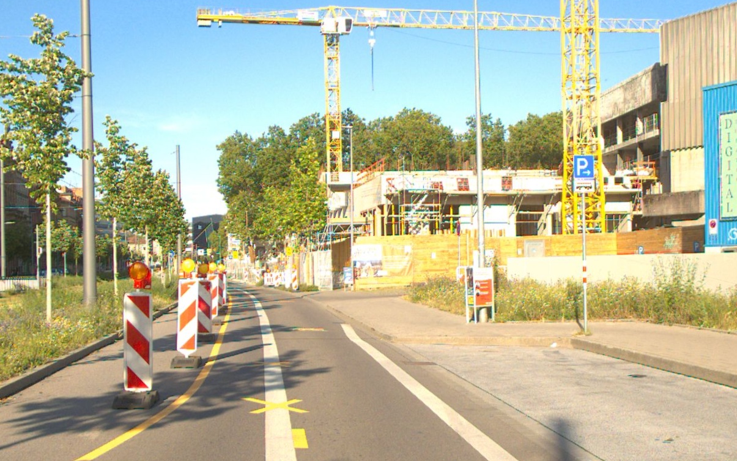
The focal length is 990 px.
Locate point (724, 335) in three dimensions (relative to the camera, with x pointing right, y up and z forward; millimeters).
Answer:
(5955, -1665, 16394)

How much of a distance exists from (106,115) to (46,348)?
18132mm

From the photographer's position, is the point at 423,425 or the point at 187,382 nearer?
the point at 423,425

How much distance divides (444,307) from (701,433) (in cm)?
2089

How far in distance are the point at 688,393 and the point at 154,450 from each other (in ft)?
20.6

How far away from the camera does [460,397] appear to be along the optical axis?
37.8 ft

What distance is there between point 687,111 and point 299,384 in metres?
62.4

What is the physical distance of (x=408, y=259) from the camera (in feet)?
178

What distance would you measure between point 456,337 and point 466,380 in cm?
612

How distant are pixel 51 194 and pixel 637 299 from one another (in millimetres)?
12853

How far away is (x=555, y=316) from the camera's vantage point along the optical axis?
22432 millimetres

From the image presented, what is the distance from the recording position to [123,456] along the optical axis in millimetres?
7849

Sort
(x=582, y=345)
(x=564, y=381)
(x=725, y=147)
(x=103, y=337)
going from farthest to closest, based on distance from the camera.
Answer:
(x=725, y=147) > (x=103, y=337) > (x=582, y=345) > (x=564, y=381)

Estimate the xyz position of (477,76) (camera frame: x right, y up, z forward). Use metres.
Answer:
(2.59, 3.49, 23.59)

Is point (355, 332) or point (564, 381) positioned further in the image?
point (355, 332)

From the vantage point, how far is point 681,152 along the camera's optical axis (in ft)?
231

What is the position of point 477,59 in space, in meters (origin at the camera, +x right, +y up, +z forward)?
(2.59, 3.86, 23.62)

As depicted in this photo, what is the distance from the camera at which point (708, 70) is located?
223 feet

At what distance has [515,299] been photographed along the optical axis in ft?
83.3

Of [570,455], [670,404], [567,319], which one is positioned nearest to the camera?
[570,455]

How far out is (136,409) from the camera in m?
10.5

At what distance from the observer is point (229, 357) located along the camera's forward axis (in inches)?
637

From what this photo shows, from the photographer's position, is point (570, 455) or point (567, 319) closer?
point (570, 455)
